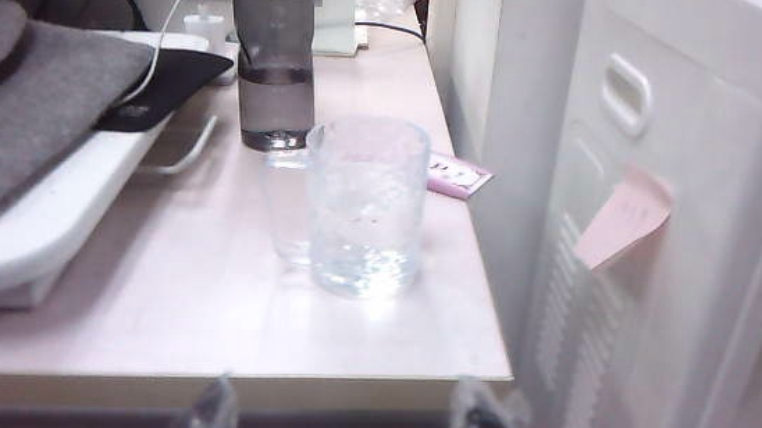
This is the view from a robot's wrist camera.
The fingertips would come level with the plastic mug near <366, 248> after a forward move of 0.23 m.
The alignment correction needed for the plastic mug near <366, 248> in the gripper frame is 0.02 m to the left and 0.15 m down.
